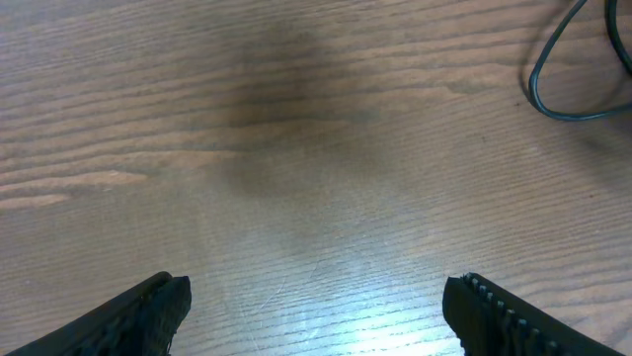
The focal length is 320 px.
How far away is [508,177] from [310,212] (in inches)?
5.99

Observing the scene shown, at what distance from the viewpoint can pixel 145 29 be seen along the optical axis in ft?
0.831

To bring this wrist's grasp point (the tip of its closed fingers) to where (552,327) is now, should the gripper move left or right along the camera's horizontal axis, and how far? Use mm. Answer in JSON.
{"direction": "right", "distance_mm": 47}

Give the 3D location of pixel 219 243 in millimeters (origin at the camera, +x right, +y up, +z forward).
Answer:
(-74, -49, 239)

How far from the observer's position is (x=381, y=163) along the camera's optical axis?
0.243 meters

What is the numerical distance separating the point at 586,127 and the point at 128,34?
36.6 centimetres

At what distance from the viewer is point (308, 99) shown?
24.8 cm

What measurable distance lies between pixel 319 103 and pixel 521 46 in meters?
0.166

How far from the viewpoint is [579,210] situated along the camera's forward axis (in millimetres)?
240

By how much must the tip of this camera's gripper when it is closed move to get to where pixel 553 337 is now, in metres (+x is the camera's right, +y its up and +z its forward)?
(0.045, 0.004, -0.036)

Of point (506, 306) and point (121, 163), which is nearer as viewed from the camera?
point (506, 306)

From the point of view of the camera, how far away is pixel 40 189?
243mm

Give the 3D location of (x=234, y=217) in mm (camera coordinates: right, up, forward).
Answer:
(-63, -29, 240)

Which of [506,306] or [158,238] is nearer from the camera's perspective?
[506,306]

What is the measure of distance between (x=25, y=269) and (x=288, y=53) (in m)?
0.257

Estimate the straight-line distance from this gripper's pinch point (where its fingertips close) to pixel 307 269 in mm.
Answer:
146

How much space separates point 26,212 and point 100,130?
0.083m

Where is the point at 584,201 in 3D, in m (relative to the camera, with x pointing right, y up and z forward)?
(0.201, -0.017, 0.240)

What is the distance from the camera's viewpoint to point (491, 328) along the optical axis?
0.077 metres

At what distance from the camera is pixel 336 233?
239 mm

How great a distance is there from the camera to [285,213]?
0.240 metres

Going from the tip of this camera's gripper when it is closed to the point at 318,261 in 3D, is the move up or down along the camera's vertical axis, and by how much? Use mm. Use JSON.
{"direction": "down", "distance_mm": 28}

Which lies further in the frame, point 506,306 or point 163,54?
point 163,54

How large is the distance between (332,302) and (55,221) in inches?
8.56

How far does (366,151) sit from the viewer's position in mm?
244
